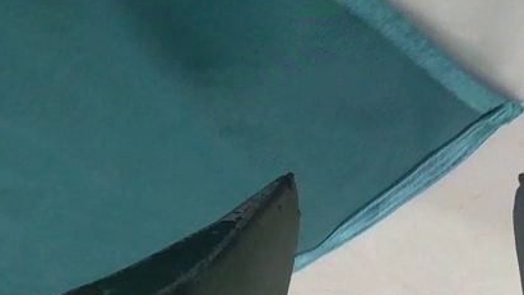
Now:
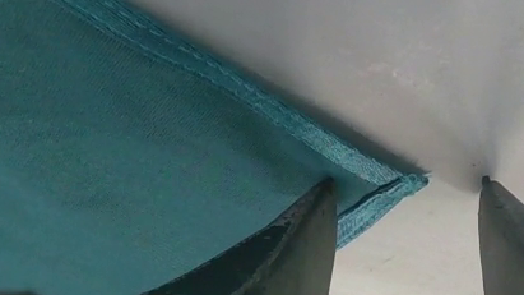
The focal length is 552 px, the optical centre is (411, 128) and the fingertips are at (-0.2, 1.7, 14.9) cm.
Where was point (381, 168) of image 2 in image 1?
[486, 95]
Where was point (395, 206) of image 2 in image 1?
[492, 135]
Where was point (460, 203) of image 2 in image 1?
out of view
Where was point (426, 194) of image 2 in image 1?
[520, 124]
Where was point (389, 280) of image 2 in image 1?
[475, 219]
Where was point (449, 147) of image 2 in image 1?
out of view
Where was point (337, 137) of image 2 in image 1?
[454, 63]
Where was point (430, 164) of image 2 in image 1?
out of view
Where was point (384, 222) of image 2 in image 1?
[479, 154]
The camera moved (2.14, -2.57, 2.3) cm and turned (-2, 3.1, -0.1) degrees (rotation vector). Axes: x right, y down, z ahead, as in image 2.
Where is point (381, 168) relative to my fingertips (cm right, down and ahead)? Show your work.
Same point in image 1: (486, 95)
Lens distortion: small
With the camera's turn undone = (486, 95) rotated by (2, -3.1, 0.1) degrees = (456, 76)
Shift in y = 76 − 168 = -92 px
Pixels from centre = 76 − 128 = -52 px
Depth = (focal length × move down − pixels from centre × move ahead) / shift = (552 × (-2.57) − (-52) × 2.3) / (-92) = (-1418.64 − (-119.6)) / (-92) = -1299.04 / (-92) = 14.1 cm
Right of the camera = (x − centre x) × depth / focal length = (381 − 411) × 14.1 / 552 = -0.8 cm
Down from the camera = (y − centre y) × depth / focal length = (168 − 128) × 14.1 / 552 = 1.0 cm
Offset = (right, down, depth) − fingertips = (-0.8, 1.0, 14.1) − (-0.2, 1.7, 14.9) = (-0.6, -0.7, -0.8) cm
Between the fingers? maybe
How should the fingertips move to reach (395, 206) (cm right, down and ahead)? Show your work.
Same point in image 1: (492, 135)
Lens distortion: small
With the camera's turn undone = (492, 135) rotated by (2, -3.1, 0.1) degrees = (462, 116)
Shift in y = 116 − 206 = -90 px
Pixels from centre = 116 − 128 = -12 px
Depth = (focal length × move down − pixels from centre × move ahead) / shift = (552 × (-2.57) − (-12) × 2.3) / (-90) = (-1418.64 − (-27.6)) / (-90) = -1391.04 / (-90) = 15.5 cm
Right of the camera = (x − centre x) × depth / focal length = (395 − 411) × 15.5 / 552 = -0.4 cm
Down from the camera = (y − centre y) × depth / focal length = (206 − 128) × 15.5 / 552 = 2.2 cm
Offset = (right, down, depth) − fingertips = (-0.4, 2.2, 15.5) − (-0.2, 1.7, 14.9) = (-0.2, 0.5, 0.6) cm
Between the fingers? yes
